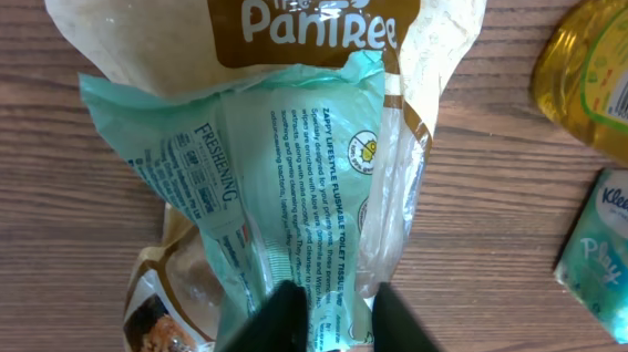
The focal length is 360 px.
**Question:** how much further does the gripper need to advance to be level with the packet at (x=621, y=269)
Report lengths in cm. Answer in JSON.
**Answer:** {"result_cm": 6.4}

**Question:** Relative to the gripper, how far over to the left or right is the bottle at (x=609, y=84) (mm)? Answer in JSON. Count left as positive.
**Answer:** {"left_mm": -99}

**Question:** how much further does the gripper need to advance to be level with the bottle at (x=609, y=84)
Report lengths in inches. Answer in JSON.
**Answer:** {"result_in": 2.3}

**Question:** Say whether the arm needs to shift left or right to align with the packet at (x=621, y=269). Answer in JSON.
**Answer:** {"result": "right"}

